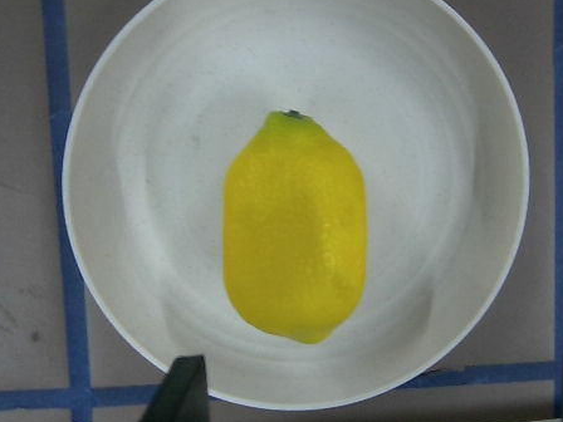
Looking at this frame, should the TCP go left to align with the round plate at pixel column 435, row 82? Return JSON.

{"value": false}

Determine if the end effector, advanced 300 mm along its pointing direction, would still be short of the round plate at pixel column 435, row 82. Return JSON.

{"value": false}

